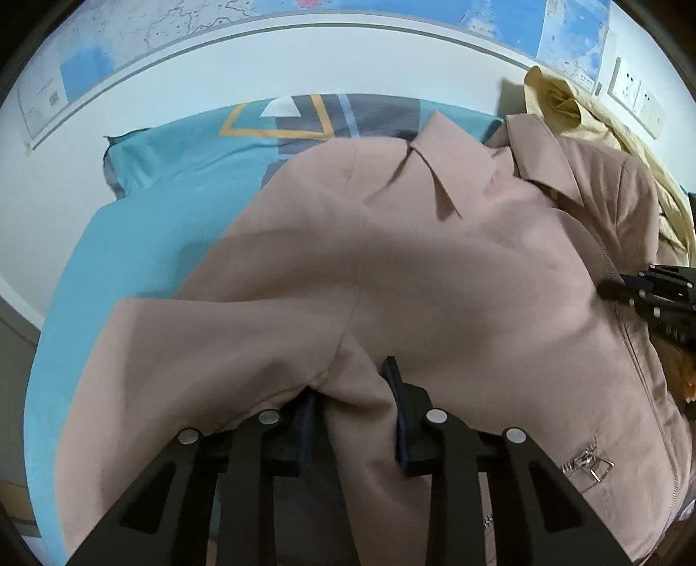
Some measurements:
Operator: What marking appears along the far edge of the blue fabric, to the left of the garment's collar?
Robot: A yellow angular outline
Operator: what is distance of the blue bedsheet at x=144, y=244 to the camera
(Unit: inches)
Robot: The camera's distance to the blue bedsheet at x=144, y=244 comes out to 7 inches.
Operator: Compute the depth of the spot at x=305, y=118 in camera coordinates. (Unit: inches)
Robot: The z-distance from the camera to the spot at x=305, y=118 is 10 inches.
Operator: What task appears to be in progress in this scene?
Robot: Grippers appear to be arranging or folding a garment laid out on a blue surface.
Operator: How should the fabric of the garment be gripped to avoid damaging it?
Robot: Gently, away from the zipper
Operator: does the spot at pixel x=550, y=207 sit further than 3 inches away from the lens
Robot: Yes
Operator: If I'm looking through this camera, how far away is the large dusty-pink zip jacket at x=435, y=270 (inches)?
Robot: Looking through the camera, the large dusty-pink zip jacket at x=435, y=270 is about 5 inches away.
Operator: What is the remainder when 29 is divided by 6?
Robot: The remainder is 5.
